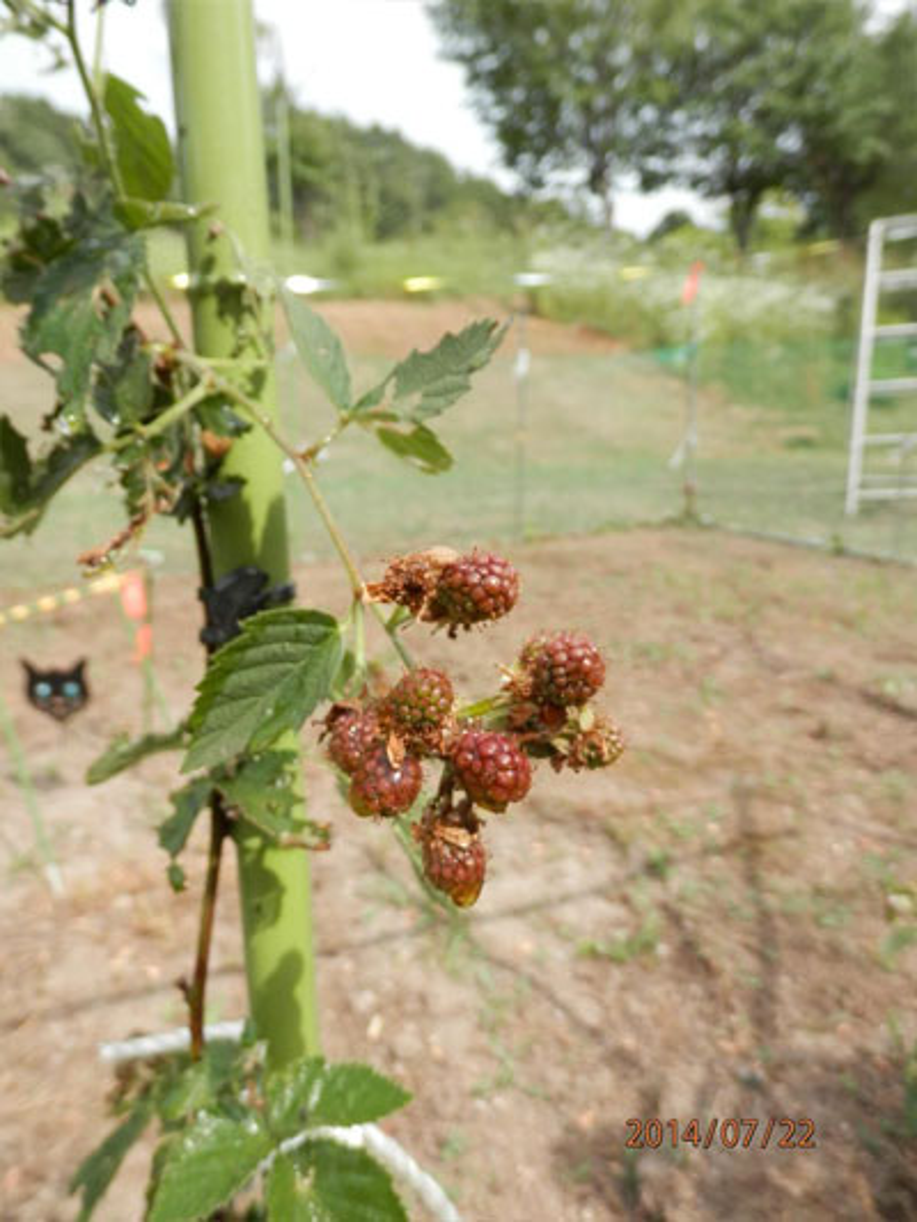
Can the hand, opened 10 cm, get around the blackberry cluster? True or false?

True

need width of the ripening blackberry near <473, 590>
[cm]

About 1.3 cm

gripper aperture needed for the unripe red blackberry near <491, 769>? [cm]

About 1.7 cm

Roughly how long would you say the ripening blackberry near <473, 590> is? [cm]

About 1.9 cm

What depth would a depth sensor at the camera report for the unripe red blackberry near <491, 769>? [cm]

About 21.6 cm

